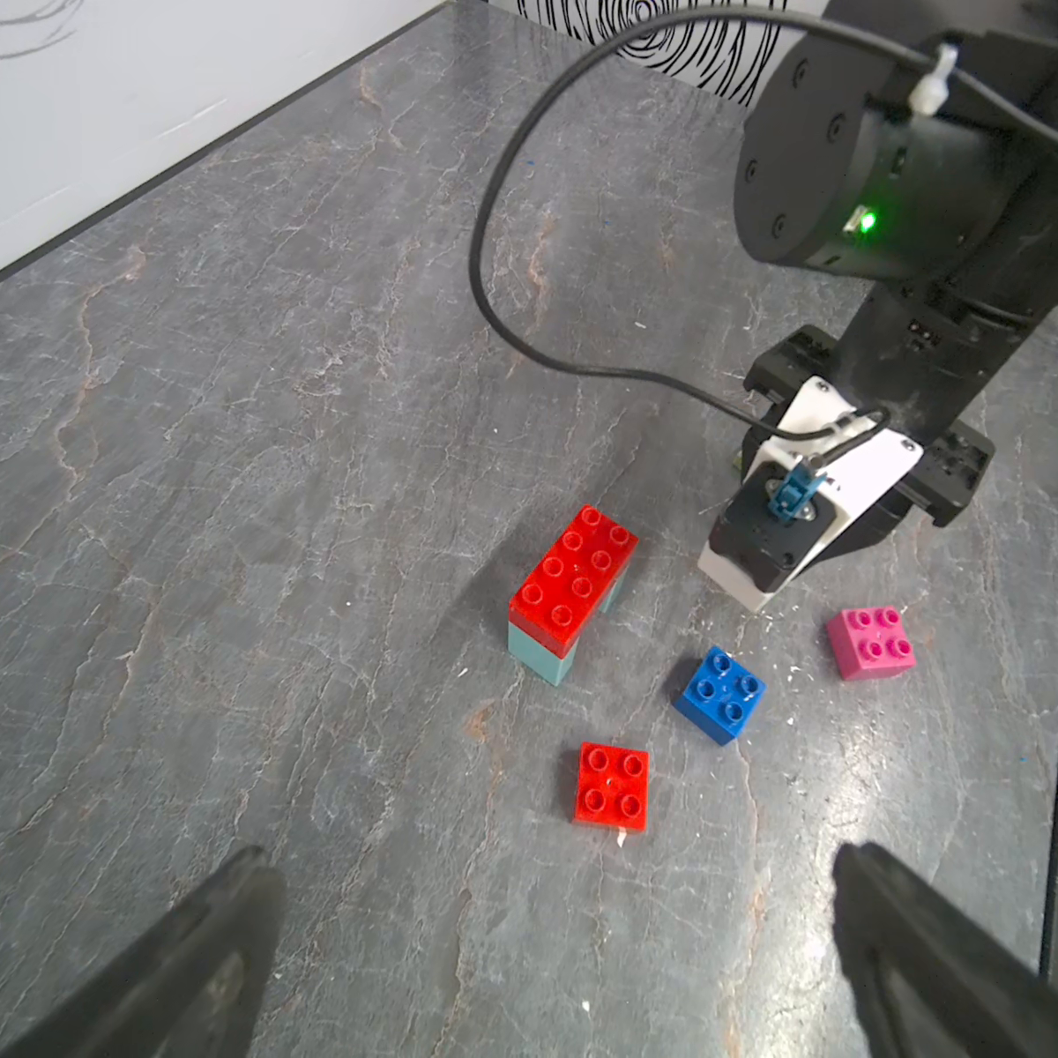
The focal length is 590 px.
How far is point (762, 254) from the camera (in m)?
0.189
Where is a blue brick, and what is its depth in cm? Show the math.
Location: (717, 703)
Endpoints: (698, 726), (743, 667)
Apparent size = √((743 − 698)² + (726 − 667)²) = 74 px
Real size ≈ 3.6 cm
Distance from the camera = focal length × real size / apparent size = 590 × 3.6 / 74 = 28.7 cm
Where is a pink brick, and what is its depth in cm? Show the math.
Location: (870, 637)
Endpoints: (835, 654), (905, 632)
Apparent size = √((905 − 835)² + (654 − 632)²) = 73 px
Real size ≈ 3.8 cm
Distance from the camera = focal length × real size / apparent size = 590 × 3.8 / 73 = 30.7 cm
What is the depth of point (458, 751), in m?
0.287
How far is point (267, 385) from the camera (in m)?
0.382
